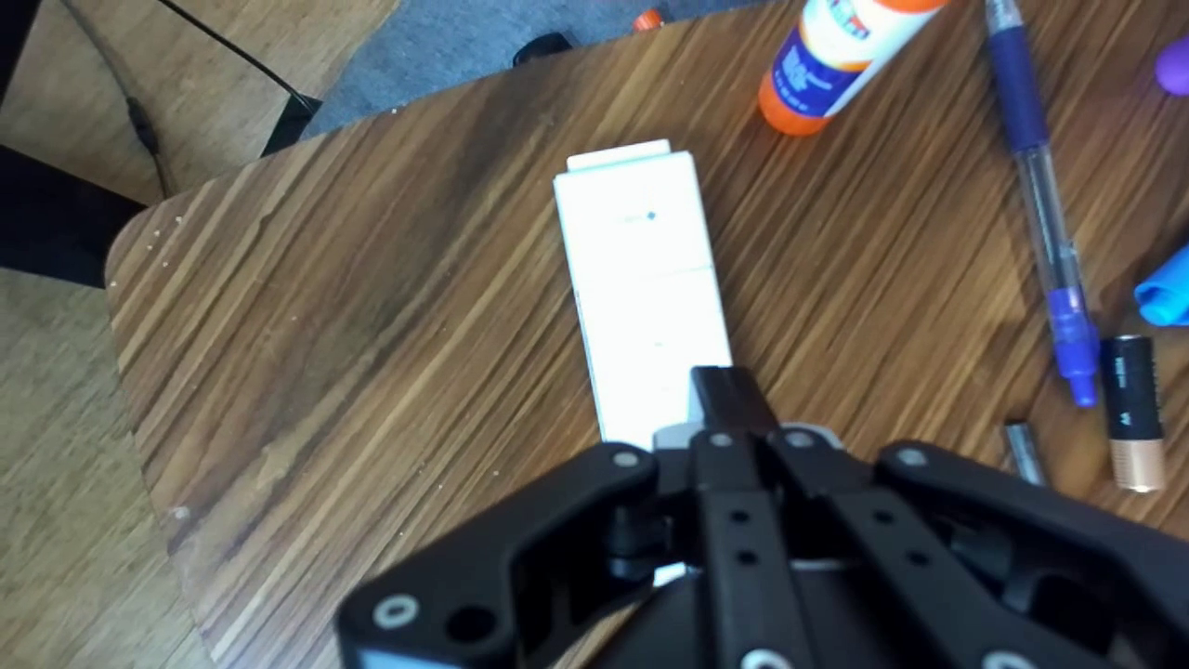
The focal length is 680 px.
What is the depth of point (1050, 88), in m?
0.233
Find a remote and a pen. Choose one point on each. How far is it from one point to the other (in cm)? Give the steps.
Remote: pixel (640, 279), depth ≈ 21.2 cm
Pen: pixel (1040, 185), depth ≈ 22.3 cm
Difference in the image plane ≈ 13.5 cm
Depth difference = 22.3 − 21.2 = 1.1 cm
Total distance = √(difference in the image plane² + depth difference²) = √(13.5² + 1.1²) = 13.5 cm
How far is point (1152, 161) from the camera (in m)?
0.233
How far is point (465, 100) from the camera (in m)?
0.227
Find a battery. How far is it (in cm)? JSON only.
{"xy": [1130, 409], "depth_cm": 21.6}
